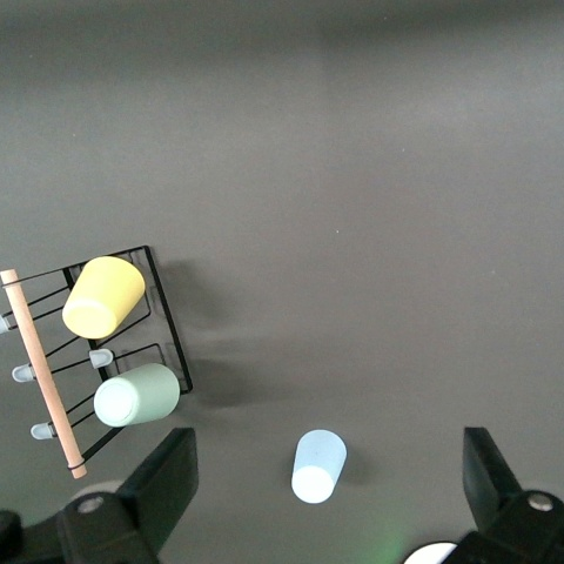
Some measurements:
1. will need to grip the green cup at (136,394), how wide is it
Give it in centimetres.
6.4 centimetres
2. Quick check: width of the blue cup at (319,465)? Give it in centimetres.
6.8 centimetres
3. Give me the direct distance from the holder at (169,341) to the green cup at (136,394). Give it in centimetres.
15.0 centimetres
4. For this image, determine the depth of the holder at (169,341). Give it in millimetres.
677 millimetres
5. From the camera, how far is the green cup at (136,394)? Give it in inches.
21.0 inches
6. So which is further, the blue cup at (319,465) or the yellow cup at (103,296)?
The blue cup
